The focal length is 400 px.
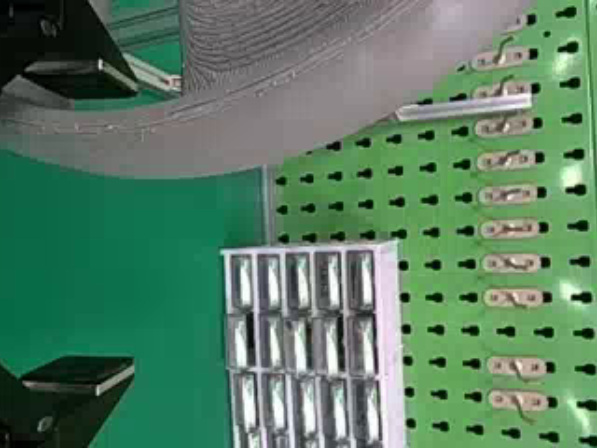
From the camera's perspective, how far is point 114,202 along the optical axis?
407 mm

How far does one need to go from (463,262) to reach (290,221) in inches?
11.34

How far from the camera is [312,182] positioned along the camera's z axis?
27.35 inches

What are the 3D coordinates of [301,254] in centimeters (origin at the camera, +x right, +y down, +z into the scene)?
(0.4, 4.0, 52.2)

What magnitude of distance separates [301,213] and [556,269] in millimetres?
393

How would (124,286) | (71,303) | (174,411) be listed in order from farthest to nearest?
(174,411) → (124,286) → (71,303)

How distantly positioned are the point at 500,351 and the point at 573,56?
0.43 m

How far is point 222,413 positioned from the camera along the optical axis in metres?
0.55

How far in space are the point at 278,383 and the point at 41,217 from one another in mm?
341

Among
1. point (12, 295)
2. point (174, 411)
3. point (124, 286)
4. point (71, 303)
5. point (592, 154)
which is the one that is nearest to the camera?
point (12, 295)

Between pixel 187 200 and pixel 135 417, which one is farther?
pixel 187 200

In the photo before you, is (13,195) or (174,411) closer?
(13,195)

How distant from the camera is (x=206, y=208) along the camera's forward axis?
0.55 metres

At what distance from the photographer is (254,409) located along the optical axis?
543 mm

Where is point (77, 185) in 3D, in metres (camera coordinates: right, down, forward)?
(-0.197, -0.034, 0.370)

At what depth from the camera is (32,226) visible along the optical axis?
331mm

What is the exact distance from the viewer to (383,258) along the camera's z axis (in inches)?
20.32

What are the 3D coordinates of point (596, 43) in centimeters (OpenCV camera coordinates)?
(40.6, -24.6, 52.2)

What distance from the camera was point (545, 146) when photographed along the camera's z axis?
1.790 feet

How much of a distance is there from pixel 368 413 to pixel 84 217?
37.6 centimetres

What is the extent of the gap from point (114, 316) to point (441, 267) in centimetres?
44.3

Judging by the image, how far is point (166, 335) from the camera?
0.46 meters
